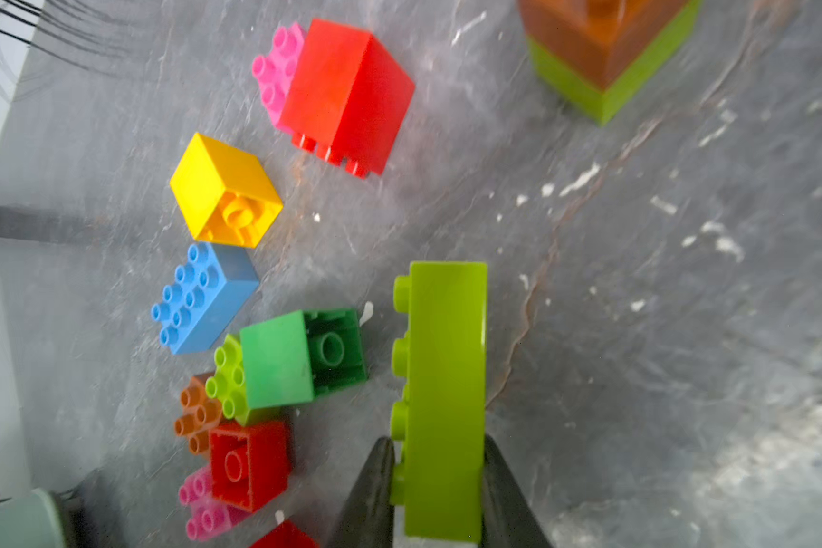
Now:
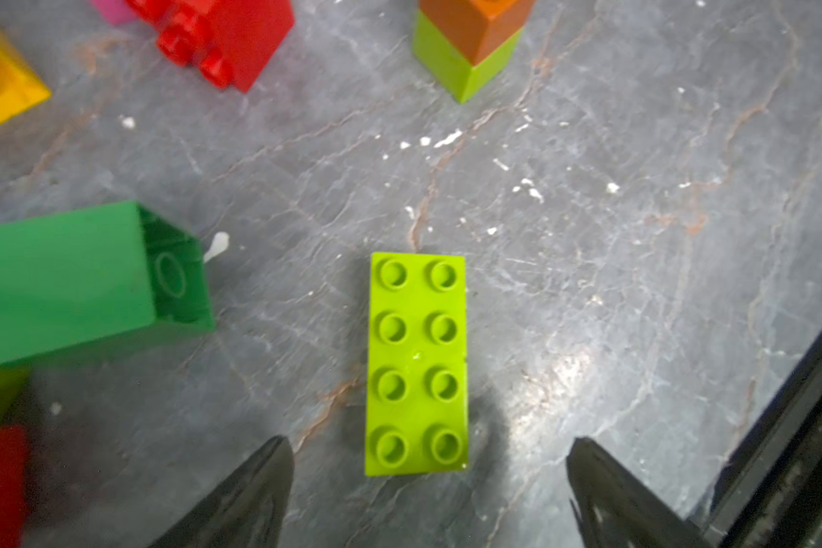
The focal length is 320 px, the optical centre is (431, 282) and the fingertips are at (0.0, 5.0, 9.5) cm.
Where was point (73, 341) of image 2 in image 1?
[278, 405]
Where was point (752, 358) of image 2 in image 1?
out of view
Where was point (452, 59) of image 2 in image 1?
[578, 84]
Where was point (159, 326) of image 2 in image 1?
[317, 399]
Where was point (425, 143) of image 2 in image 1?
[548, 192]
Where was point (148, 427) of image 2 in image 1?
[336, 438]
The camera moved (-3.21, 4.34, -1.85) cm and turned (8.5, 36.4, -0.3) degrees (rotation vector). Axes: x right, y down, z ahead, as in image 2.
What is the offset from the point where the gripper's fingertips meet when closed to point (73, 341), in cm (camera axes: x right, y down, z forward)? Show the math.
Match in image 1: (278, 405)
Lens distortion: small
With the camera's turn undone = (278, 405) rotated by (-8.5, -36.4, 0.3) degrees = (-240, 626)
Parallax in x = -240 - 73 = -313 px
Pixels from centre = -240 - 431 = -671 px
Depth = (focal length * move right - pixels from centre * move ahead) / parallax = (320 * (-3.21) - (-671) * (-1.85)) / (-313) = (-1027.2 - 1241.35) / (-313) = -2268.55 / (-313) = 7.2 cm
Right of the camera = (x - centre x) * depth / focal length = (73 - 431) * 7.2 / 320 = -8.1 cm
Down from the camera = (y - centre y) * depth / focal length = (341 - 282) * 7.2 / 320 = 1.3 cm
Offset = (right, down, depth) - fingertips = (-8.1, 1.3, 7.2) - (0.0, 5.0, 9.5) = (-8.1, -3.7, -2.3) cm
Would closing now pinch that exact spot? no
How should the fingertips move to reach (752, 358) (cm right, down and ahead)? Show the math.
Match in image 1: out of view, so can't triangulate
Estimated depth: about 14.4 cm
Right of the camera: about 14.5 cm
Down from the camera: about 3.2 cm
Offset = (right, down, depth) - fingertips = (14.5, 3.2, 14.4) - (0.0, 5.0, 9.5) = (14.5, -1.8, 4.9) cm
Would closing now pinch that exact spot? no
